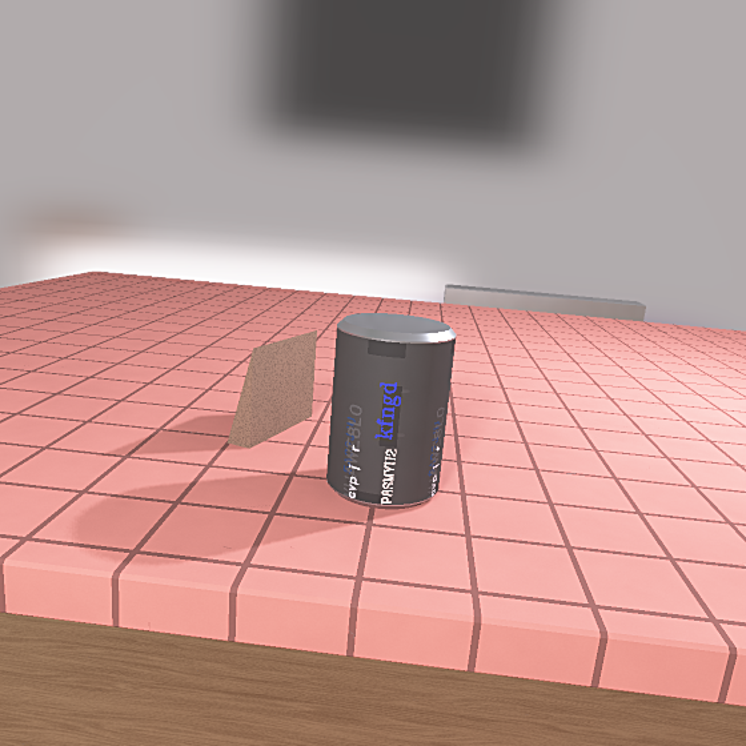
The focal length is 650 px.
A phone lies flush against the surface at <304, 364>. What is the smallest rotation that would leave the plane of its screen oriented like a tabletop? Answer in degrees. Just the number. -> 90
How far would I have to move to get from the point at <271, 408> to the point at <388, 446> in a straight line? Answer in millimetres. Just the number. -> 140
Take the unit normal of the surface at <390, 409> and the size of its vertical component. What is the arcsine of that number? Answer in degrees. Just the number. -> 0
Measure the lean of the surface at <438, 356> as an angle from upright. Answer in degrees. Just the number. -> 0
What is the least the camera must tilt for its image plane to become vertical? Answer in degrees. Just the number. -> 14
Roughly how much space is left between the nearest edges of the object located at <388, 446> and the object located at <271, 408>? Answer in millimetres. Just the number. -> 71
